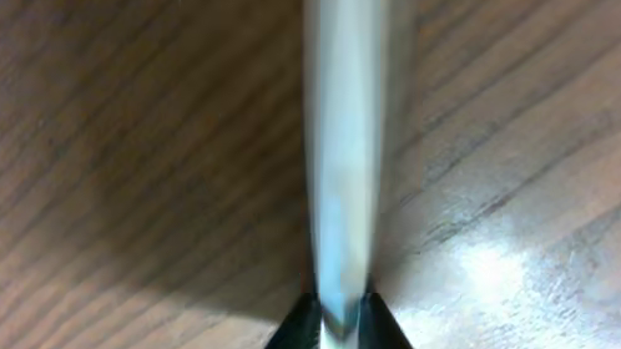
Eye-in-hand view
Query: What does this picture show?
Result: A blurry, long, narrow, whitish object stands out against a brown wood-grain surface, with dark gripper tips at the bottom edge.
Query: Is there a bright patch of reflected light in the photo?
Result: Yes, at the lower right.
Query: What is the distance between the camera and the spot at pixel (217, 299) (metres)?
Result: 0.097 meters
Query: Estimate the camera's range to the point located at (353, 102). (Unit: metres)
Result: 0.078 meters
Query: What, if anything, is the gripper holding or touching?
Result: It seems to be holding a long, narrow, whitish object between its dark tips, though the blur makes it hard to say what the object is.
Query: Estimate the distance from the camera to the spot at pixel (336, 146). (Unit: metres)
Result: 0.081 meters
